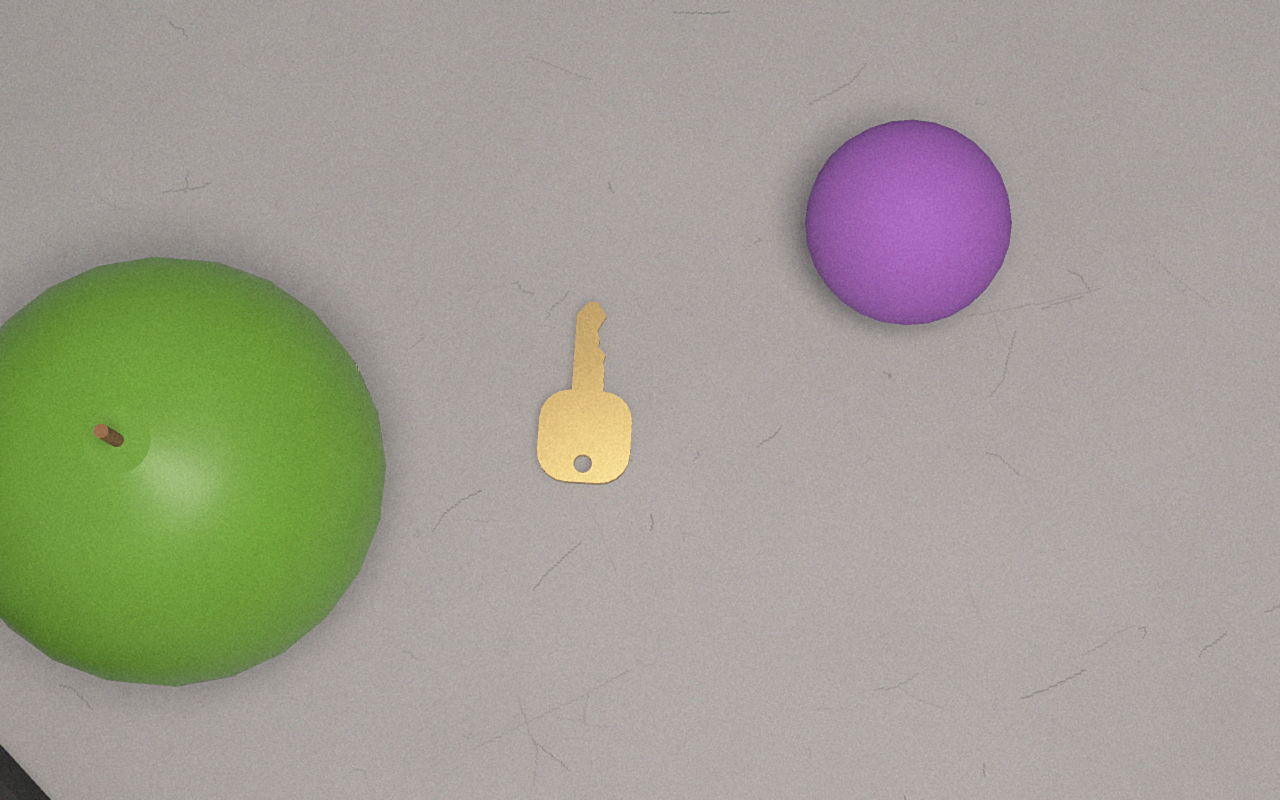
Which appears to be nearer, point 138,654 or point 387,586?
point 138,654

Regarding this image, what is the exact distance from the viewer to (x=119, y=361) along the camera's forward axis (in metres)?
0.343

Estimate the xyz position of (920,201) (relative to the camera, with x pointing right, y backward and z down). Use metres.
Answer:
(0.056, -0.381, -0.039)

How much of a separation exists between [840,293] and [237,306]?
0.406 feet

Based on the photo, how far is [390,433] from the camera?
41.7 cm

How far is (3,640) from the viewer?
409 mm

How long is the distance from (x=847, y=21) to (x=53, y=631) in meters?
0.216

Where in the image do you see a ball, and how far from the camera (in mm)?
(908, 222), 381 mm

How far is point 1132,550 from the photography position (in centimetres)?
41.2

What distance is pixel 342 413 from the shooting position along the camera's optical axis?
14.17 inches

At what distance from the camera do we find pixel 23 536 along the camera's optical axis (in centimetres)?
34.1

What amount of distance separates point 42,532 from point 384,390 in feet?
0.317

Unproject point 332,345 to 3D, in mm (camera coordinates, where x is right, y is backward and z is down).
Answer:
(-59, -369, -10)

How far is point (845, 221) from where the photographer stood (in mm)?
387

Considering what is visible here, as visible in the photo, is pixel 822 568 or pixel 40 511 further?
pixel 822 568

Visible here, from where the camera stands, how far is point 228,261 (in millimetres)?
423
